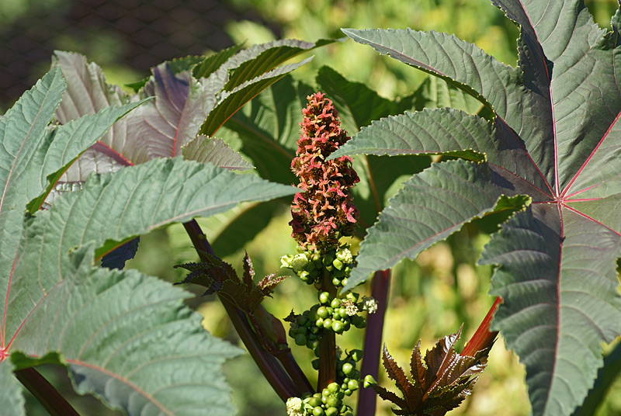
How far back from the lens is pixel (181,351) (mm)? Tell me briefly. From the viewpoint of this photo, pixel (181,351) is 426 millimeters away.
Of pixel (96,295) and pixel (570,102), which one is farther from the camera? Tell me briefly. Of pixel (570,102) and pixel (96,295), the more remote from the camera is pixel (570,102).
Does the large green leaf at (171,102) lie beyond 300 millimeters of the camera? Yes.
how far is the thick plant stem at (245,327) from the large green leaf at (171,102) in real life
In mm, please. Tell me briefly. Straight-line distance, the large green leaf at (171,102) to the thick plant stem at (245,327): 180 millimeters.
